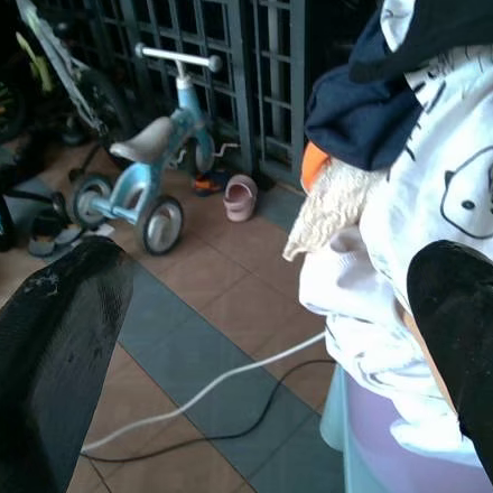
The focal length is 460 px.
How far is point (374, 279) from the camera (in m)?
0.288
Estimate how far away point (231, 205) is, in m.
1.342
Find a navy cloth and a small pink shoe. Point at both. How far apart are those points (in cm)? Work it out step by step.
Navy cloth: at (361, 123), depth ≈ 30.1 cm
Small pink shoe: at (242, 191), depth ≈ 141.1 cm
Offset in the image plane ≈ 12.0 cm
Depth offset = 141.1 - 30.1 = 111.0 cm
Straight-line distance = sqrt(offset in the image plane^2 + depth offset^2) = sqrt(12.0^2 + 111.0^2) = 111.6 cm
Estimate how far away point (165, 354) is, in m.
1.062
